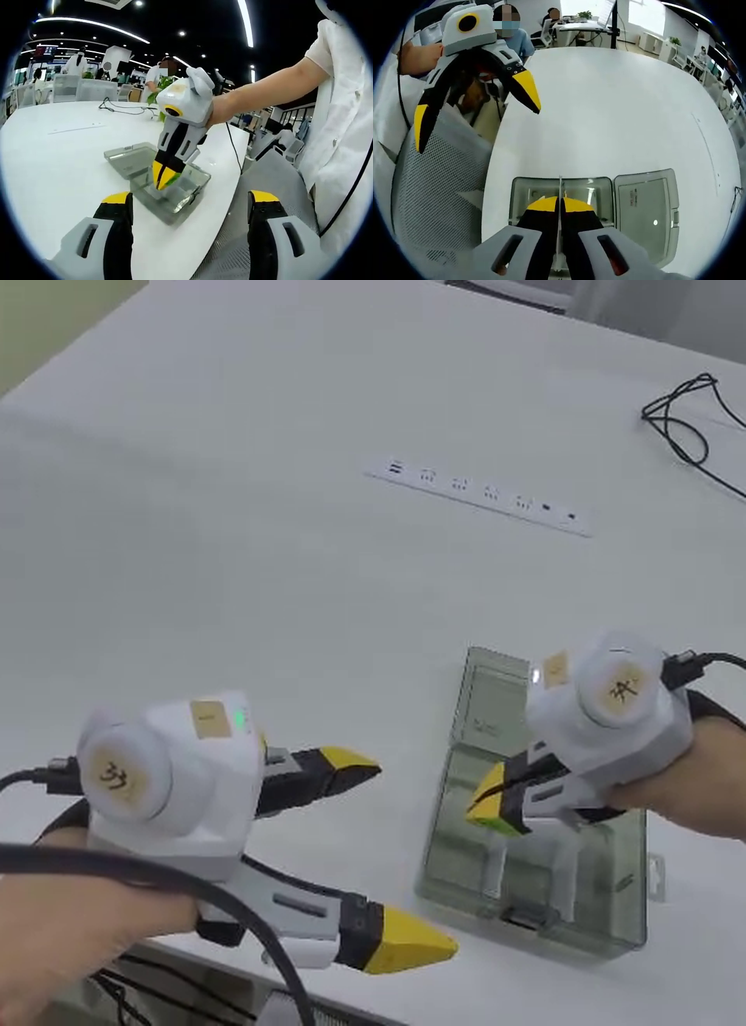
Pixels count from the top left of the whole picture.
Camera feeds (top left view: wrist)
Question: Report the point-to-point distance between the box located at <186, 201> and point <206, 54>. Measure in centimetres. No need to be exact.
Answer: 496

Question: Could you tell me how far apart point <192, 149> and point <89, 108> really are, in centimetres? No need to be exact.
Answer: 81

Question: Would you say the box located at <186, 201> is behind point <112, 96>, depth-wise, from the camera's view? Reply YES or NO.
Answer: NO.

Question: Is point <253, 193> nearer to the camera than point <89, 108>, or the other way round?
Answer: point <253, 193>

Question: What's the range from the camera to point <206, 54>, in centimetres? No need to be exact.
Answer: 383

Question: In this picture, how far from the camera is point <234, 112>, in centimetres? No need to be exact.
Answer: 23

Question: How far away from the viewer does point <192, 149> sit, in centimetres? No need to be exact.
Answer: 19

